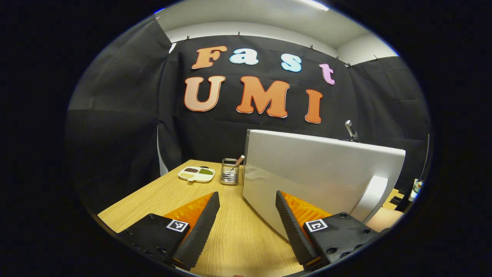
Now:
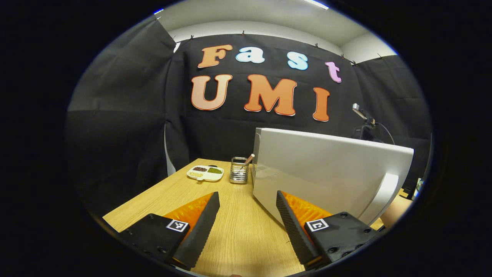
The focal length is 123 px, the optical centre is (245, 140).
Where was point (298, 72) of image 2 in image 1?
[291, 74]
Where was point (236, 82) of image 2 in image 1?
[229, 83]
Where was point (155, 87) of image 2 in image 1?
[149, 87]
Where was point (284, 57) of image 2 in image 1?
[278, 59]
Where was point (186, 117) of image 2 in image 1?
[178, 118]
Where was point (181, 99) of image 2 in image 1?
[174, 100]
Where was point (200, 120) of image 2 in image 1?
[193, 122]
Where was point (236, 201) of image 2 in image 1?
[227, 201]
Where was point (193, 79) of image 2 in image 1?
[186, 80]
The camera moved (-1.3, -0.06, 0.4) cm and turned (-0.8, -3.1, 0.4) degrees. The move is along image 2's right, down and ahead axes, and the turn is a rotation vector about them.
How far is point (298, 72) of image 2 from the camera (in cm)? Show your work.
In image 1: (291, 74)
Lens distortion: too large to triangulate
Depth ≈ 79.7 cm
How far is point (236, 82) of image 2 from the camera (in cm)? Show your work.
In image 1: (229, 83)
Lens distortion: too large to triangulate
Depth ≈ 79.8 cm
